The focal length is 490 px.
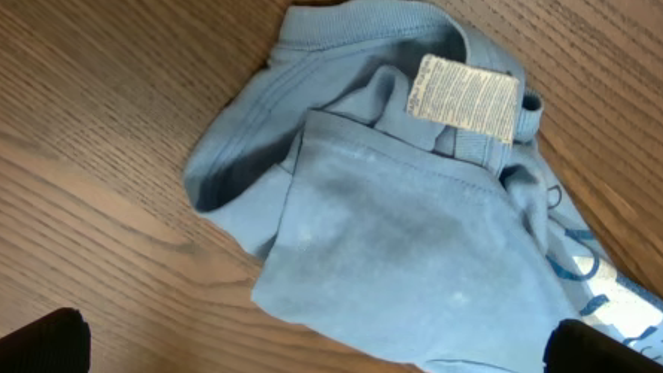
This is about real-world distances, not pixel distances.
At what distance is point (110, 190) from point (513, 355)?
23.4 cm

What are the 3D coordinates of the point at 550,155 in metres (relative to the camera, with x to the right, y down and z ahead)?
(0.112, -0.016, 0.248)

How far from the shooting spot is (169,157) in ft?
0.77

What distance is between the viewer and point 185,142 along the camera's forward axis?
0.755 ft

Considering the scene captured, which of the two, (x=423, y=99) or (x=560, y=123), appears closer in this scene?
(x=423, y=99)

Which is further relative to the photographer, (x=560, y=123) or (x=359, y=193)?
(x=560, y=123)

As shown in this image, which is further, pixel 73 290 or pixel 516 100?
pixel 73 290

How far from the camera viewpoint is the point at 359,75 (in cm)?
21.4

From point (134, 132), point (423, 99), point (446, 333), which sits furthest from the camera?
point (446, 333)

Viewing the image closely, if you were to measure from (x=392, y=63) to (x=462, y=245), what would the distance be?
9.0 cm

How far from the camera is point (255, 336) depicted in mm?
290

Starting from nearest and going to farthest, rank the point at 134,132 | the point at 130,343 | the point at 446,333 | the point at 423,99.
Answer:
1. the point at 423,99
2. the point at 134,132
3. the point at 446,333
4. the point at 130,343

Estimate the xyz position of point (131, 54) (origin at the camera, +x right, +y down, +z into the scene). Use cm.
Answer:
(-8.8, -5.8, 20.9)

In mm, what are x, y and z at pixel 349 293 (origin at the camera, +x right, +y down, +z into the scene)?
(8, 50, 233)

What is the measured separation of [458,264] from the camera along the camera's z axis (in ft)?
0.76

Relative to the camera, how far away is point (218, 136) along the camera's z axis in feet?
0.73

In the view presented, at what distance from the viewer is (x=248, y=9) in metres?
0.20

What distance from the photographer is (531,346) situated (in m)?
0.27

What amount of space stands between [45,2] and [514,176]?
219 millimetres

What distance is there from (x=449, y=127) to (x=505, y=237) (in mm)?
61

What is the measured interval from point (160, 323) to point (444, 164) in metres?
0.18

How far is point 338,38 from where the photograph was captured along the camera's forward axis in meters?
0.21
